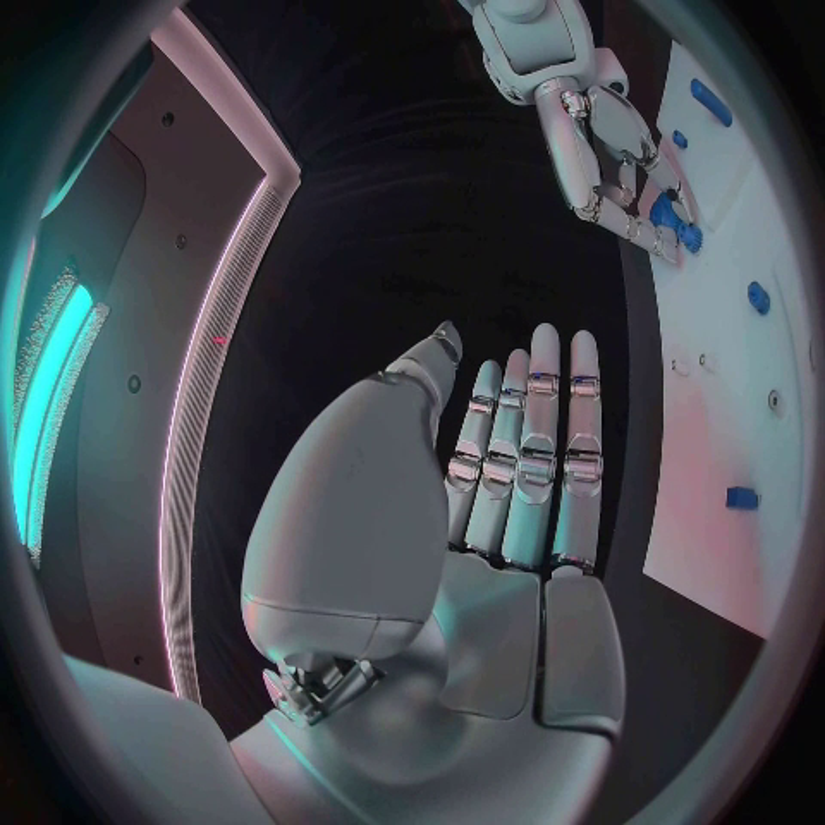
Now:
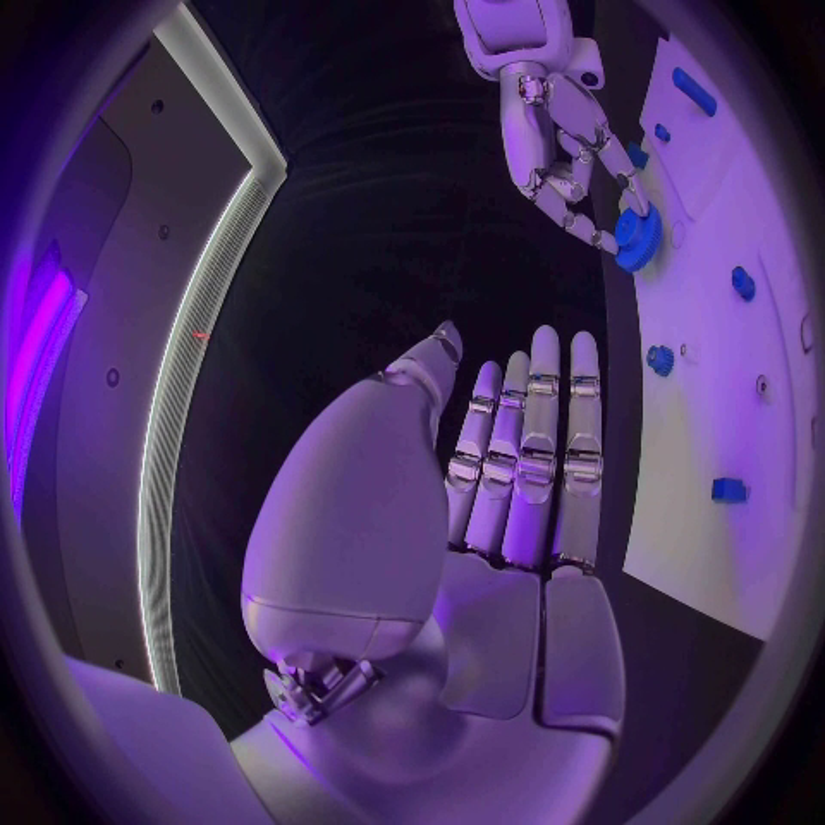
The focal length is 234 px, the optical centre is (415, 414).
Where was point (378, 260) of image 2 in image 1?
[395, 263]
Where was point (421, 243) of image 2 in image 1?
[437, 245]
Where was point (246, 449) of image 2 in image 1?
[267, 451]
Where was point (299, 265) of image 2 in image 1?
[317, 270]
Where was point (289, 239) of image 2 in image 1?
[305, 245]
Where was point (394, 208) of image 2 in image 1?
[409, 211]
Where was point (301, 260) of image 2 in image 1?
[318, 265]
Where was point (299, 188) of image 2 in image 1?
[314, 193]
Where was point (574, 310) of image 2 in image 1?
[591, 309]
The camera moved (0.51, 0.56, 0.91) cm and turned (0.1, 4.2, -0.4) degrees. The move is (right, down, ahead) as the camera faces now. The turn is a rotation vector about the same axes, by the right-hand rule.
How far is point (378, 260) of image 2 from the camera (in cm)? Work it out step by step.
Same point in image 1: (395, 263)
Lens distortion: too large to triangulate
Depth by eye: about 76.6 cm
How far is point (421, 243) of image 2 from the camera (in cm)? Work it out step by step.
Same point in image 1: (437, 245)
Lens distortion: too large to triangulate
Depth by eye: about 74.4 cm
